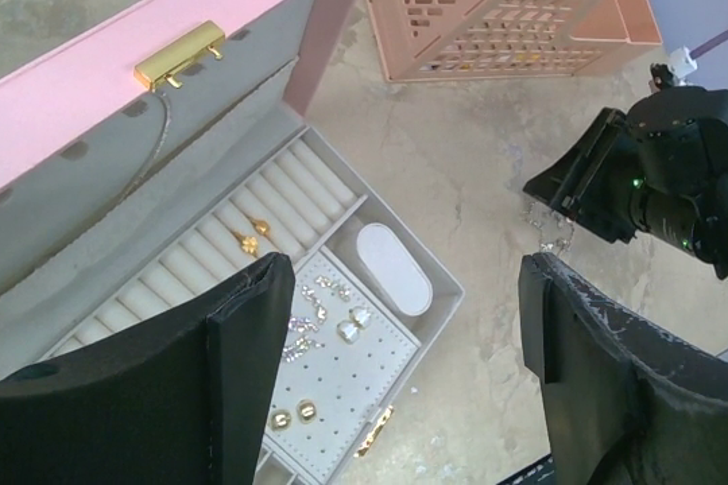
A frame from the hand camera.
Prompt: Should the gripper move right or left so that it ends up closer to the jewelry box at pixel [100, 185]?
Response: left

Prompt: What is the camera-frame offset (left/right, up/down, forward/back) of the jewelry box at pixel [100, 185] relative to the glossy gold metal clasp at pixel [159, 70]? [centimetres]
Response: left 6.0 / down 3.8 / forward 6.9

